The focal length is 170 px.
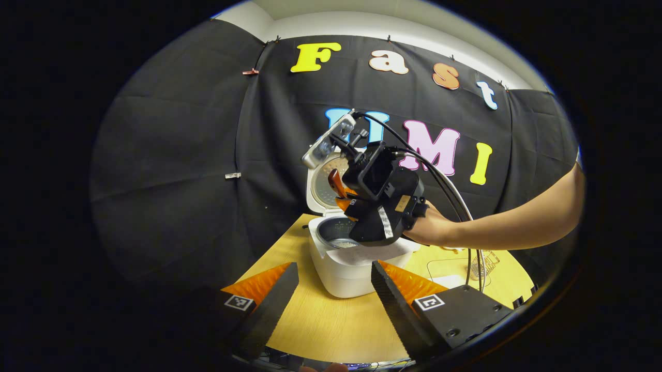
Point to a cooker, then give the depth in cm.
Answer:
(351, 266), 29.8 cm

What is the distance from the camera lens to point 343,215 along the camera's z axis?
579 mm

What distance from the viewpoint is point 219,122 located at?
2.103 ft

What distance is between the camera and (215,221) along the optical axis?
71.1cm

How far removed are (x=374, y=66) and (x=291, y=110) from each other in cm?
54.8

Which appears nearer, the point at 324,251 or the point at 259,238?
the point at 324,251

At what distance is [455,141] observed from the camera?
2.352 ft

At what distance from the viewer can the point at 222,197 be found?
756 millimetres

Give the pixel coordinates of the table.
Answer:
[331, 320]

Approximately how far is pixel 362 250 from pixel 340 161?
0.295 m

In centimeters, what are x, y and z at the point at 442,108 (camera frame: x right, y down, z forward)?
(62.5, -52.6, 67.3)

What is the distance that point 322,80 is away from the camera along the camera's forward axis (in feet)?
2.319

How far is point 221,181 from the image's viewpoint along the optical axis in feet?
2.434

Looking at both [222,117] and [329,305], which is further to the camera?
[222,117]

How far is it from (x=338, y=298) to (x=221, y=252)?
30.23 inches

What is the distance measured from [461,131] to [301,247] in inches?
42.52

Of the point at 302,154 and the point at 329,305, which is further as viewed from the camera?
the point at 302,154

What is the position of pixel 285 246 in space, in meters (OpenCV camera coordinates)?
(-0.175, 0.239, 0.563)

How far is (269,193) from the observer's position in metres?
0.914
